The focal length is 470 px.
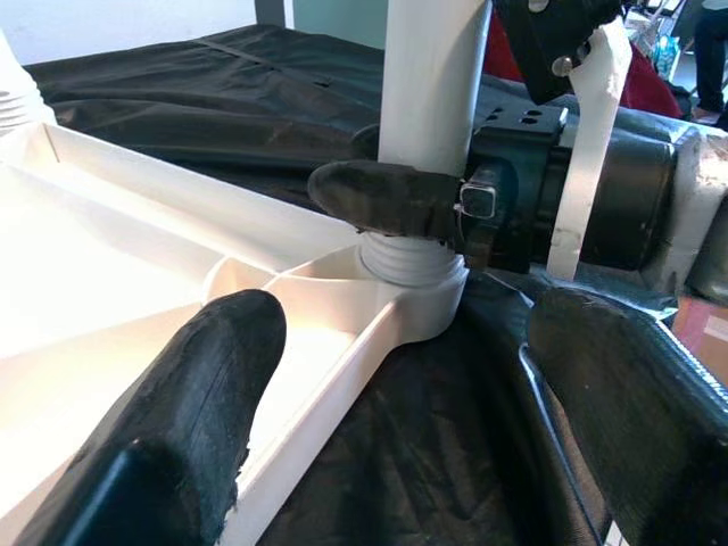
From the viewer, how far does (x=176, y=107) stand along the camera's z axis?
0.396 meters

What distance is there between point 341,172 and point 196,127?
9.68 inches

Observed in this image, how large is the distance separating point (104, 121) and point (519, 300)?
0.357m

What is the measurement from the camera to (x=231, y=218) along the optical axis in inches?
10.05

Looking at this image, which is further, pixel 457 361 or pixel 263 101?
pixel 263 101

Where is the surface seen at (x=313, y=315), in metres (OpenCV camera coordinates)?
(-0.024, 0.017, 0.199)

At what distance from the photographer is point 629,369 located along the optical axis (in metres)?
0.068

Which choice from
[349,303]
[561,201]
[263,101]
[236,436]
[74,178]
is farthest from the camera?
[263,101]

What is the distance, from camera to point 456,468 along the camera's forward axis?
0.165 meters

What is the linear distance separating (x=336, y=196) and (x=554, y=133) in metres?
0.082

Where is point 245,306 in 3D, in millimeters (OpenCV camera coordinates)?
(-23, 6, 86)

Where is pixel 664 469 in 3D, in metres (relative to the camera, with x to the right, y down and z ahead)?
(0.039, 0.025, 0.061)

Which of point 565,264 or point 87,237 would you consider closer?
point 565,264

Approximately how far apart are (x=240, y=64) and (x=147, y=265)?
0.370 m

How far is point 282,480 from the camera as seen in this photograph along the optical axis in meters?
0.144

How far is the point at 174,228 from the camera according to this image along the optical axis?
0.875ft

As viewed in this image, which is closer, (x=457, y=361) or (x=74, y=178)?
(x=457, y=361)

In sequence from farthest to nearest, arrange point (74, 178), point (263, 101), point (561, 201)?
point (263, 101)
point (74, 178)
point (561, 201)

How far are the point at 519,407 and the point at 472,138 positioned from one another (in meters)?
0.107

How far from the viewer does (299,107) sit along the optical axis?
1.336 feet

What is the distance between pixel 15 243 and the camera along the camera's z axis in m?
0.242

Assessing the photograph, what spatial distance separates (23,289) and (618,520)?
24.9 cm

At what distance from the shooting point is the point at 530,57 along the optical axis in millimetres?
146
